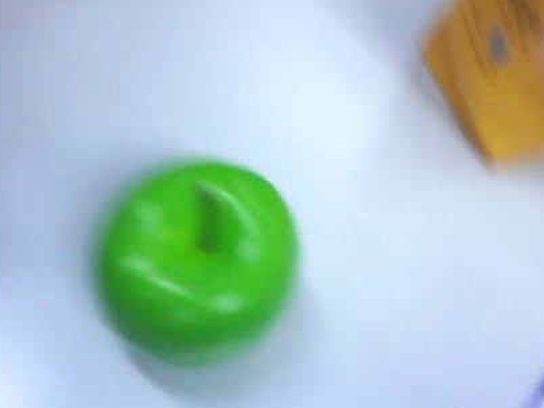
### Which one is less deep in the scene, the spot at <11, 6> or the spot at <123, 282>? Return JSON.
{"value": "spot at <123, 282>"}

### Which one is less deep in the scene, the apple located at <199, 263> or the spot at <140, 82>? Return JSON.
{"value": "apple located at <199, 263>"}

### Which one is less deep in the scene, the spot at <101, 295> or the spot at <241, 142>? Return JSON.
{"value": "spot at <101, 295>"}

### Which one is less deep in the scene, the spot at <119, 368> or the spot at <189, 35>? Return JSON.
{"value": "spot at <119, 368>"}

